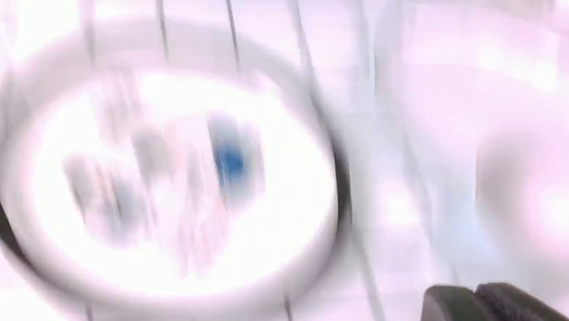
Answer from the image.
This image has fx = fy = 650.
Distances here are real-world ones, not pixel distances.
As the crow flies, pixel <409, 232> to pixel <330, 281> is 5.4 cm.
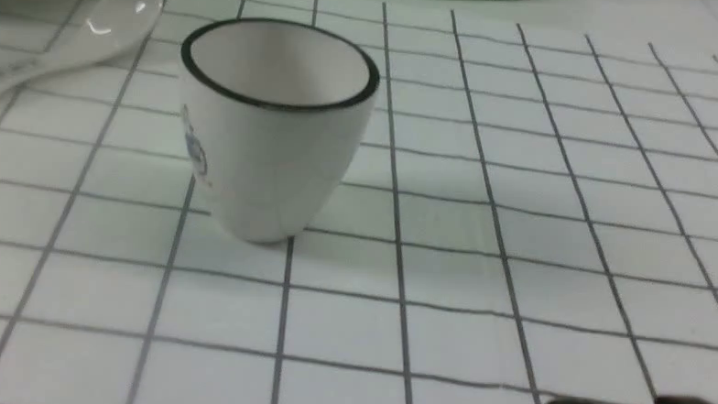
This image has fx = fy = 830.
As the crow flies, pixel <688, 267> to pixel <659, 344> is 6.3 cm.
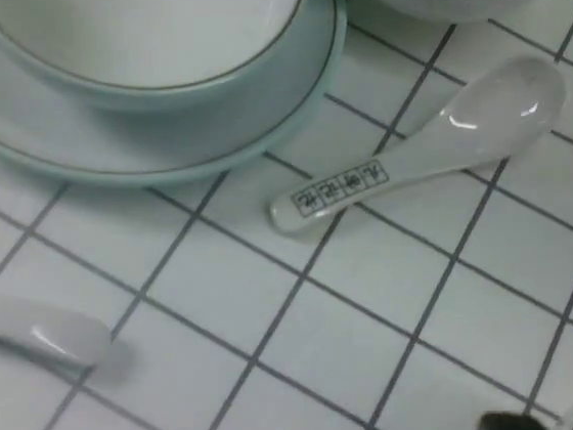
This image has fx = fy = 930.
As the crow flies, pixel <402, 152> to pixel <319, 264> is 5.9 cm.
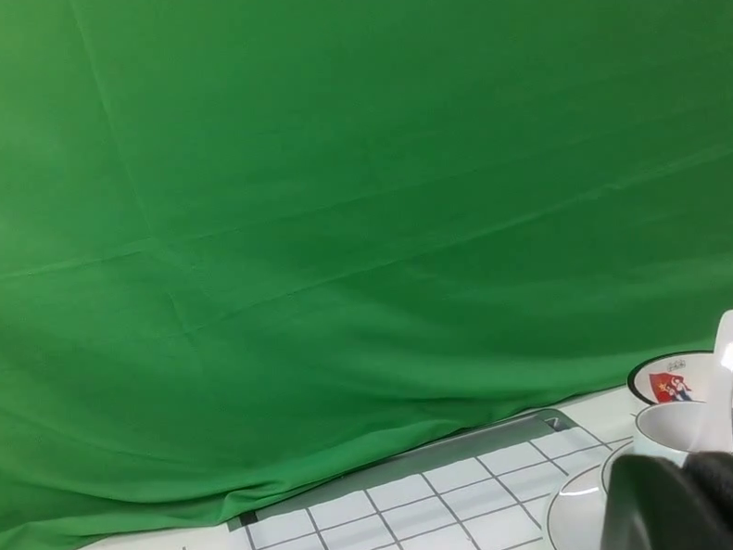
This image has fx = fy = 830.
As the crow flies, pixel <553, 172> to pixel <260, 459> is 33.2 cm.
